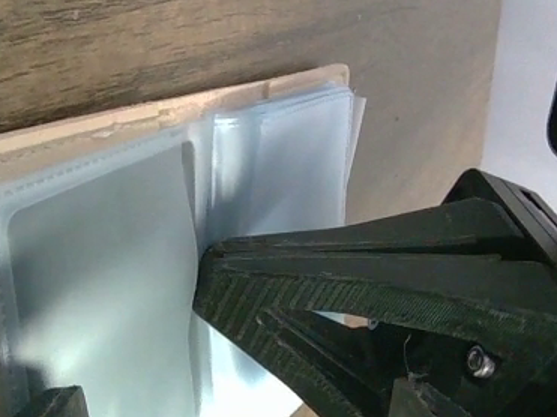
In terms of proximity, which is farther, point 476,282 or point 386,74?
point 386,74

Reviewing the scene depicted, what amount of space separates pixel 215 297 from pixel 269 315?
0.014m

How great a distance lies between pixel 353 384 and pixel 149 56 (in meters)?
0.090

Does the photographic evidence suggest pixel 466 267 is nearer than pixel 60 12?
No

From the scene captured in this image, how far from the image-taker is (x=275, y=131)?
15.6 cm

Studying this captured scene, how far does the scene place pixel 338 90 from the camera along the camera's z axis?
18.7cm

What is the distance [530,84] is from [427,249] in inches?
21.92

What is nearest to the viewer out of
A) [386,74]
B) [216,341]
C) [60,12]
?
[60,12]

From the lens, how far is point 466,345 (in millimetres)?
135

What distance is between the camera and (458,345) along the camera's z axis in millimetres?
137

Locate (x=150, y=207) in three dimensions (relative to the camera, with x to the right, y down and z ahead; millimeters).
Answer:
(-25, 0, 114)

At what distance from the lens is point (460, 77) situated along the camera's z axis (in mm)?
440

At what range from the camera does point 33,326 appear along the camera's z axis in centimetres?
9.1

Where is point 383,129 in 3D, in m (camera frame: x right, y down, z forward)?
(0.049, -0.037, 0.280)

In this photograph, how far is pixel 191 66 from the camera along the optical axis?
13.0 cm

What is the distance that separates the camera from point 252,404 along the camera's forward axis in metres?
0.169

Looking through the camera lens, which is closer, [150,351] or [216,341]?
[150,351]

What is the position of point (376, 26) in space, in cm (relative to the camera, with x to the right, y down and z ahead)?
(3.9, -7.4, 24.3)

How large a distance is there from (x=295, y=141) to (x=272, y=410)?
0.083 meters

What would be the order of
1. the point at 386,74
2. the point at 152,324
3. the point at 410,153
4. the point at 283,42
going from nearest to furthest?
the point at 152,324 < the point at 283,42 < the point at 386,74 < the point at 410,153

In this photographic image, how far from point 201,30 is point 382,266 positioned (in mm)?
66

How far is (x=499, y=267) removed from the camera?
0.134 metres

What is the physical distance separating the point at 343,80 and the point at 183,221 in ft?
0.353
